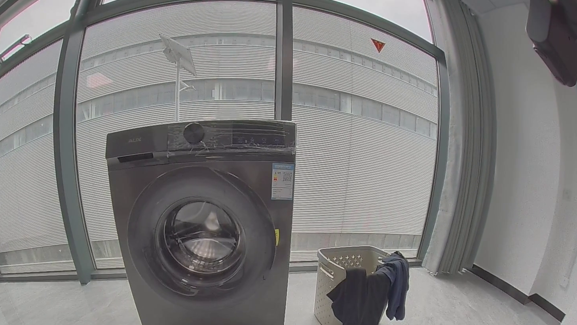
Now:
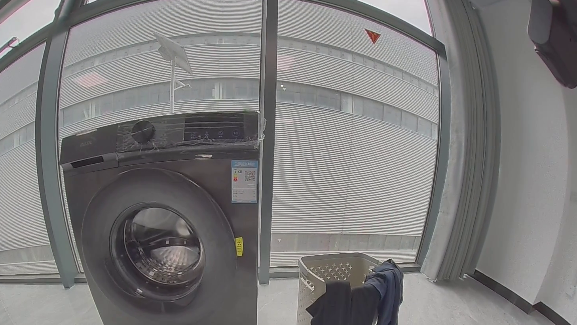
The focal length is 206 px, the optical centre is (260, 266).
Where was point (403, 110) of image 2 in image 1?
[405, 114]
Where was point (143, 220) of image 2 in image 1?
[187, 214]
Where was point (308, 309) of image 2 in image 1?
[328, 295]
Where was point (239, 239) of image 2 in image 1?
[277, 231]
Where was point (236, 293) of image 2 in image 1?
[270, 280]
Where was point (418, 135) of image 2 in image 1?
[418, 135]
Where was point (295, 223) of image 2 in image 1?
[306, 220]
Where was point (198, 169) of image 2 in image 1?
[242, 169]
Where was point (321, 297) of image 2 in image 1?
[341, 282]
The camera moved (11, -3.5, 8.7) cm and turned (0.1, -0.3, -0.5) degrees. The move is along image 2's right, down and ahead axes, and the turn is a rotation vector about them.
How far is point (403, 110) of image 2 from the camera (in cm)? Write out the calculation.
In image 1: (405, 114)
Lens distortion: too large to triangulate
Depth ≈ 110.4 cm
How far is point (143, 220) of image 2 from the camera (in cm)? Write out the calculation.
In image 1: (187, 214)
Lens distortion: too large to triangulate
Depth ≈ 53.1 cm
